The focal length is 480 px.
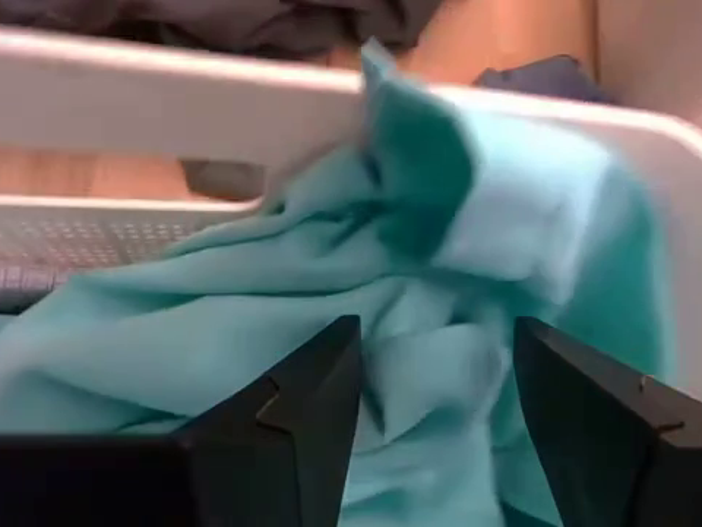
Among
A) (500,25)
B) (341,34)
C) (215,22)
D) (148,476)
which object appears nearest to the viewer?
(148,476)

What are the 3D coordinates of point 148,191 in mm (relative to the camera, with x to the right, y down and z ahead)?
(-122, -44, 297)

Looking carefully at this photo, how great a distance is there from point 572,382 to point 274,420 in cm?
4.9

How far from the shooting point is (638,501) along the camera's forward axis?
59 mm

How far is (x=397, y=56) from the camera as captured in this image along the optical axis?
0.363 m

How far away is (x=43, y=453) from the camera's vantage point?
0.036m

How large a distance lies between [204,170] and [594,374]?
10.66 inches

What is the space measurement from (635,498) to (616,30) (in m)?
0.442

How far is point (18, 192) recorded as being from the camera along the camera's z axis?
281 millimetres

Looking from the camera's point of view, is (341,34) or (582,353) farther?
(341,34)

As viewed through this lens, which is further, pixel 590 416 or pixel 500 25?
pixel 500 25

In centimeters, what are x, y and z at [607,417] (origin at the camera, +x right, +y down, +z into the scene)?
(3.8, 2.3, 6.6)

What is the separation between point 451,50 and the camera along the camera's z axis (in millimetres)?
384

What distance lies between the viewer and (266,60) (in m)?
0.306

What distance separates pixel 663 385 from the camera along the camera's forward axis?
0.066 metres

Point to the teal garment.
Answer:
[411, 264]

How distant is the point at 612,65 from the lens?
383 millimetres

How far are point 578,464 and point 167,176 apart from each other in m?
0.286
